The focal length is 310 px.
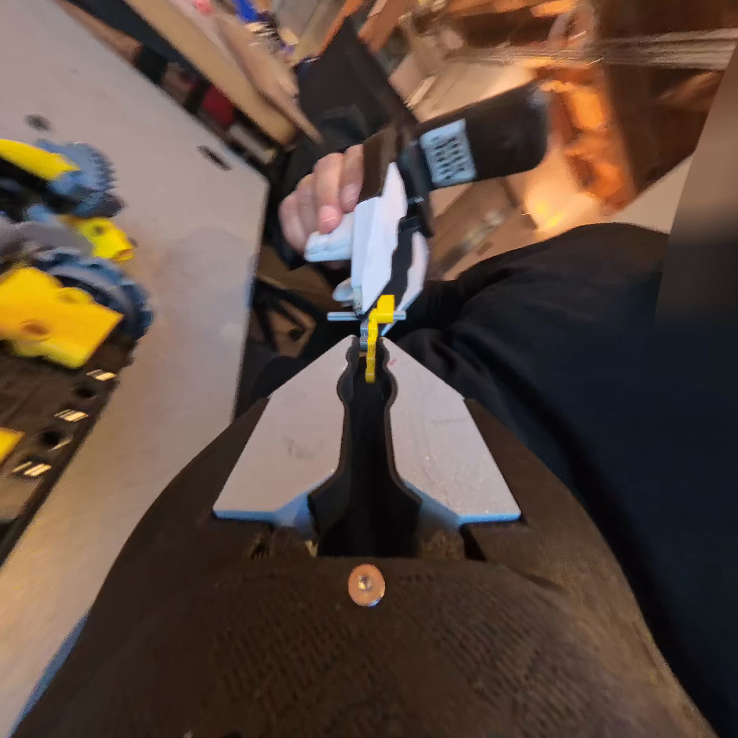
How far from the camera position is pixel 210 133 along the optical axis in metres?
0.393

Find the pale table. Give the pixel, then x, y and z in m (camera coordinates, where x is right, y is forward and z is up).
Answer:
(180,239), at (-0.132, 0.217, 0.091)

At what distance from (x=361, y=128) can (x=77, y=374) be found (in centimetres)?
103.0

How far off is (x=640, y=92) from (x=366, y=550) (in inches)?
183.43

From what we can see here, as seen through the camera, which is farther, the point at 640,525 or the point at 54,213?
the point at 640,525

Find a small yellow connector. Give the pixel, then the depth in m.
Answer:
(385, 307), 0.155 m

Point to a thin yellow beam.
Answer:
[371,367]

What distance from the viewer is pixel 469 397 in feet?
0.681

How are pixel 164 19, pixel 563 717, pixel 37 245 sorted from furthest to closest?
pixel 164 19 > pixel 37 245 > pixel 563 717

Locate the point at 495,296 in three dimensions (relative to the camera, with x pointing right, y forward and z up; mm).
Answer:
(118, 289, 67)

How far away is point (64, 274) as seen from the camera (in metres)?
0.105

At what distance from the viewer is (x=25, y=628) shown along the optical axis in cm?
7.7

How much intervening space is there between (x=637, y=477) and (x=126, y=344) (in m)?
0.241

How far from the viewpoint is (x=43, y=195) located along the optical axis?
11.7 cm

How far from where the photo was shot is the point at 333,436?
8.2 cm

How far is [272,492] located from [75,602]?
7.2 centimetres

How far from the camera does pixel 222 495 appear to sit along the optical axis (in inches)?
2.65

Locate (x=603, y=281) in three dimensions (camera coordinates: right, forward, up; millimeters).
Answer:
(185, 245, 69)

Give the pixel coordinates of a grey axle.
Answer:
[339, 316]

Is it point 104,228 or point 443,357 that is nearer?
point 104,228

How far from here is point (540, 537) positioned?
6.0 cm
